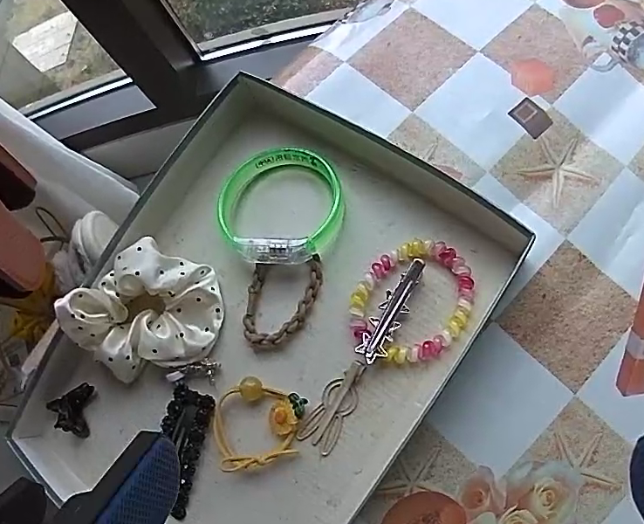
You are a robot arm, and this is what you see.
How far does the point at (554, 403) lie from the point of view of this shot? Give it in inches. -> 10.7
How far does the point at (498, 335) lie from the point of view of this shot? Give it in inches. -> 11.4
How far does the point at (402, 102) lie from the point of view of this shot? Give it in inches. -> 13.4
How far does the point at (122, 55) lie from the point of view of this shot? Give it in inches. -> 28.8
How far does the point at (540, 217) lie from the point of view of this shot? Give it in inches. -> 11.9
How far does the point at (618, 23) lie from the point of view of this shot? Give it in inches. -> 12.7
